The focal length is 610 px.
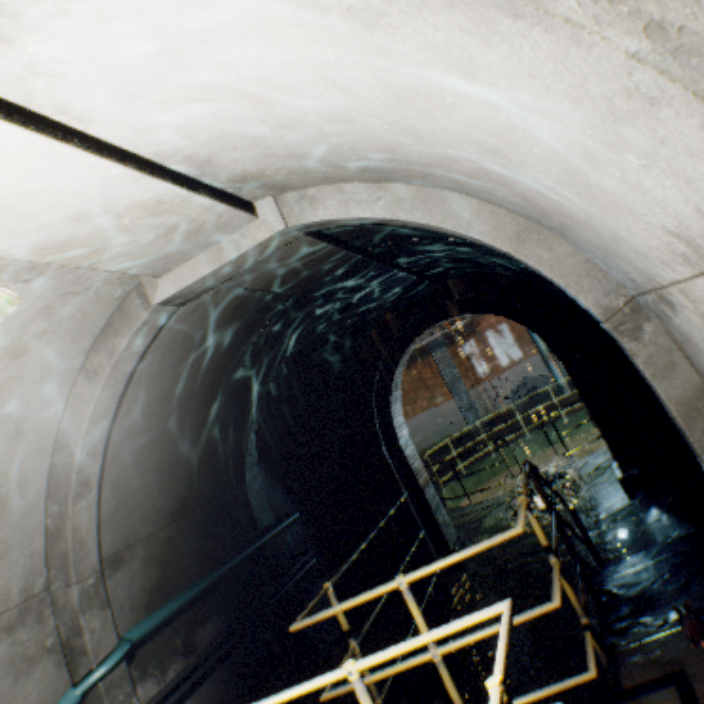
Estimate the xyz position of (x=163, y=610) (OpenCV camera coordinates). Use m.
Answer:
(-1.51, 2.07, 5.27)

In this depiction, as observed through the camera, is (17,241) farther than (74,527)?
No

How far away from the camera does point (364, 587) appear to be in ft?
32.0

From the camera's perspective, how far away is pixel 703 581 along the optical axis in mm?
4785

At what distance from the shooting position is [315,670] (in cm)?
697

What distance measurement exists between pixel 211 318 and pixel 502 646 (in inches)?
151

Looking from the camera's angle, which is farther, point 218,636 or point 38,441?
point 218,636

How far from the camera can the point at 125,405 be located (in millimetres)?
5112

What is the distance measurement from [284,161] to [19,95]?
4.50 feet

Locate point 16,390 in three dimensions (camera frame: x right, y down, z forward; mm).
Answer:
(-2090, 219, 3972)

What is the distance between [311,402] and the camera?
34.1 ft

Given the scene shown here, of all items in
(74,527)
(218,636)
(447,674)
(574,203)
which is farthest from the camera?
(218,636)

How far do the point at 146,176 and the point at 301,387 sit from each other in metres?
7.60

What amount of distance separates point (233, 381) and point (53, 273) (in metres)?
3.33

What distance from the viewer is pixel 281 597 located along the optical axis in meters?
6.83

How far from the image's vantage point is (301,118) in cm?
252

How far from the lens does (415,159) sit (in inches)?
114

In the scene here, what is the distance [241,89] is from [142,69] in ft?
1.16

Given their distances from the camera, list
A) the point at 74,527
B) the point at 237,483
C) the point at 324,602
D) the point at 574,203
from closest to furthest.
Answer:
the point at 574,203 → the point at 74,527 → the point at 237,483 → the point at 324,602

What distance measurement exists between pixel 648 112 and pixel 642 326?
238 centimetres

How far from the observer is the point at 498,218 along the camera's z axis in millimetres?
3447

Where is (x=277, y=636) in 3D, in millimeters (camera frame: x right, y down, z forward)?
(-756, 2943, 6730)

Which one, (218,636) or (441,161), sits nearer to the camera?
(441,161)
